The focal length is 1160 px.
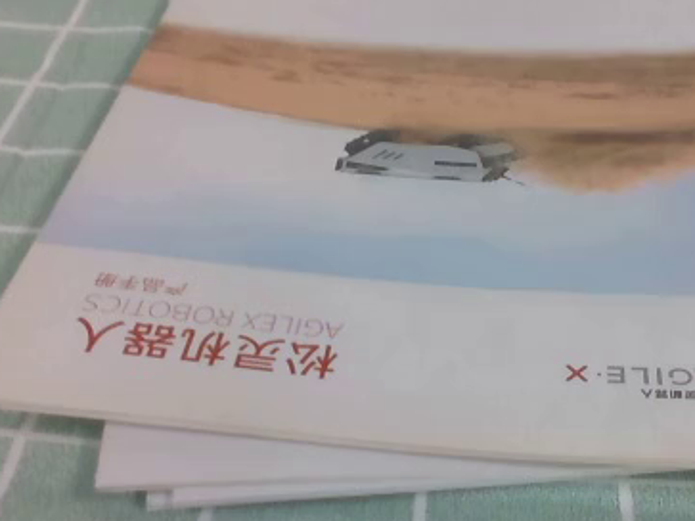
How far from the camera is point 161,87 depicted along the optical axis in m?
0.430

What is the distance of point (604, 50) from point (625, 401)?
0.592 feet

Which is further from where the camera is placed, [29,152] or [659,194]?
[29,152]

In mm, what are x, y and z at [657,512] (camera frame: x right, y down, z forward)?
(74, 60, 272)

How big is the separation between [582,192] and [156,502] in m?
0.163

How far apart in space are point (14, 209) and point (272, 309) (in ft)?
0.356

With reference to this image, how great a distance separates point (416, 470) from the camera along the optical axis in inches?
11.10

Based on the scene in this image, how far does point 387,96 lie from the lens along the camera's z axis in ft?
1.361

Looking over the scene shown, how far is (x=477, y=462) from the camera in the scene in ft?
0.925

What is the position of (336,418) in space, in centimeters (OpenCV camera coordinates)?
(-0.3, 4.0, 29.3)

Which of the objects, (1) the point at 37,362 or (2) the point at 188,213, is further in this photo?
(2) the point at 188,213

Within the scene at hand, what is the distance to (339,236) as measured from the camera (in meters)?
0.355

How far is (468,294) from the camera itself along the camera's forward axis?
0.329 m

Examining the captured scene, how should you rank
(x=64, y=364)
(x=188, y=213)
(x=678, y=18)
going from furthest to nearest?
(x=678, y=18) > (x=188, y=213) > (x=64, y=364)

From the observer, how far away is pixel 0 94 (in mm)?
446

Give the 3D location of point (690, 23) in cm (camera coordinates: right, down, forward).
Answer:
(12.8, -8.8, 43.5)

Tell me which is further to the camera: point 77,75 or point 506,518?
point 77,75

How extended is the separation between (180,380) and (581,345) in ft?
0.349

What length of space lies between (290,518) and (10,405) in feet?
0.270

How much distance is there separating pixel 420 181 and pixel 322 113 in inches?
2.09

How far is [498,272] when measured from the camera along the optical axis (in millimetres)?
335

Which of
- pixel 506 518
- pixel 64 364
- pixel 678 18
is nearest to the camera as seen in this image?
pixel 506 518

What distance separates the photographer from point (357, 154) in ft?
1.278
